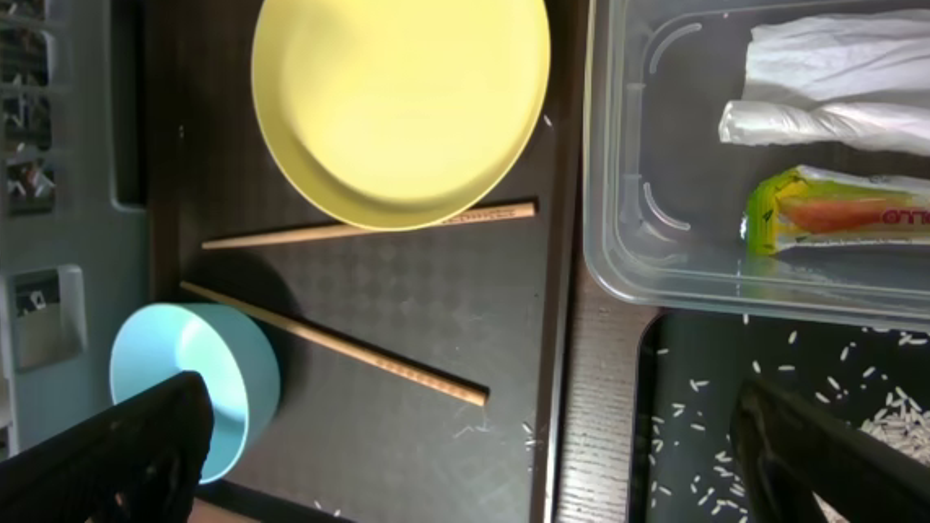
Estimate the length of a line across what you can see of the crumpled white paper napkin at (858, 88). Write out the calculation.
True size ≈ 5.5 cm
Edge pixels: (854, 146), (864, 15)
Size in the image = √((864 − 854)² + (146 − 15)²) = 131 px
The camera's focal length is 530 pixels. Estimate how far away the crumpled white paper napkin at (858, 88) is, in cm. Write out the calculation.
Depth = focal length × true size / size in the image = 530 × 5.5 / 131 = 22.3 cm
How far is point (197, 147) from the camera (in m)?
0.372
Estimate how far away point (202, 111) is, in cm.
36.7
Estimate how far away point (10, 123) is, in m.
0.306
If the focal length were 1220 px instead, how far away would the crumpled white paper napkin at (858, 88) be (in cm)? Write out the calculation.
Depth = focal length × true size / size in the image = 1220 × 5.5 / 131 = 51.2 cm
